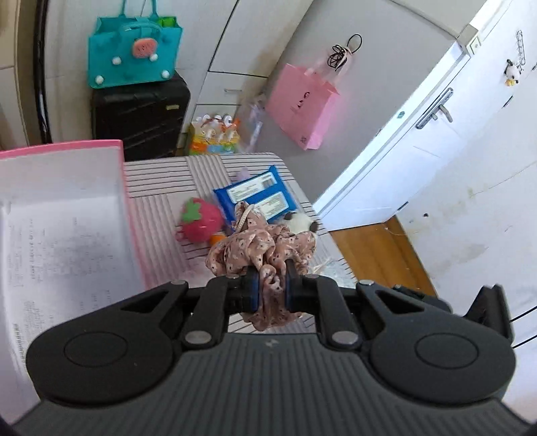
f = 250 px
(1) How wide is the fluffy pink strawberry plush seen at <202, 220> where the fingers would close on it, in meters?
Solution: That'd be about 0.057 meters.
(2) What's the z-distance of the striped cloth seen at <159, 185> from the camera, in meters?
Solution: Maybe 0.371 meters.
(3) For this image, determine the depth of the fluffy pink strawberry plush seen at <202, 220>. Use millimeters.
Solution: Roughly 331 millimeters.
